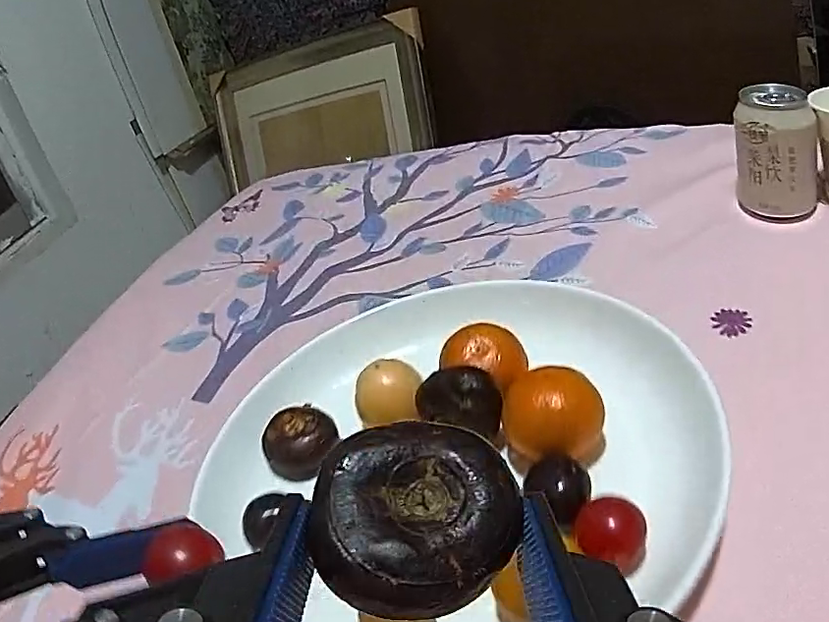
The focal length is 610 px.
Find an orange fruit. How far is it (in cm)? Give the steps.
Location: (552, 413)
Edges: (503, 413), (604, 413)
Span in the image = 604 - 503 = 101 px
True span ≈ 4.5 cm
Depth = focal length · true span / span in the image = 610 · 4.5 / 101 = 27.2 cm
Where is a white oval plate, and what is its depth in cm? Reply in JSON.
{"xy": [667, 439], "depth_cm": 25.9}
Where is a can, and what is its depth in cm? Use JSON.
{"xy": [776, 124], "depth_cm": 34.0}
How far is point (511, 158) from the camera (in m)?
0.58
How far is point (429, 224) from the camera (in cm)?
52.5
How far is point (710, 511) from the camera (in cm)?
20.6
